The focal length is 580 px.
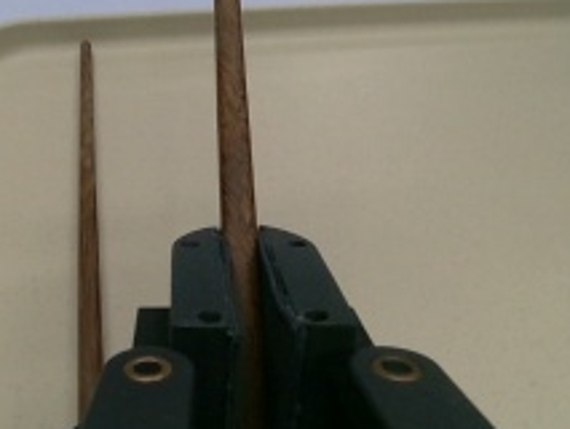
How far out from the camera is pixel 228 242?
0.10 meters

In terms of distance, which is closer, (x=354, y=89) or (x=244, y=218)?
(x=244, y=218)

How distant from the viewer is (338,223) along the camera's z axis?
19.3 cm

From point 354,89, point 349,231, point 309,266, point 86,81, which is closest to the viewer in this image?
point 309,266

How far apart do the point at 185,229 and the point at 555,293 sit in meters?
0.11

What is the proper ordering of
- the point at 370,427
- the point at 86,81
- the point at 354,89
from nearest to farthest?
the point at 370,427, the point at 86,81, the point at 354,89

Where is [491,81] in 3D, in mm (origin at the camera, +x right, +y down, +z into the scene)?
(85, -56, 269)

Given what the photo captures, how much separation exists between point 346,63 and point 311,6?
30 millimetres

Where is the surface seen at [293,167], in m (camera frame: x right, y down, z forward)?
(0.002, -0.016, 0.207)

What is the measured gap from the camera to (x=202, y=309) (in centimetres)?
8.0

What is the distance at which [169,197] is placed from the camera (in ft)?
0.61

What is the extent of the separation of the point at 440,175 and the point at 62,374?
14.7 centimetres

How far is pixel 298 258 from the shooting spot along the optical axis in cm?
9.6

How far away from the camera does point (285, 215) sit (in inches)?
7.52

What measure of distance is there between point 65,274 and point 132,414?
0.349 ft

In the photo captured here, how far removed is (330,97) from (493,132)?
6.4cm

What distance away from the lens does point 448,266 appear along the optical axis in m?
0.19

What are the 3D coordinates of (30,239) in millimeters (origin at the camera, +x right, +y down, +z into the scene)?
(-75, 7, 162)

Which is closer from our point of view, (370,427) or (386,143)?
(370,427)

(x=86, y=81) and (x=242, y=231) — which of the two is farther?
(x=86, y=81)

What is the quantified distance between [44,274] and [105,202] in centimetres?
3.3

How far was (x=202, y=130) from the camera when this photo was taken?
0.694ft

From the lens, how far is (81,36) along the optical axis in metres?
0.23
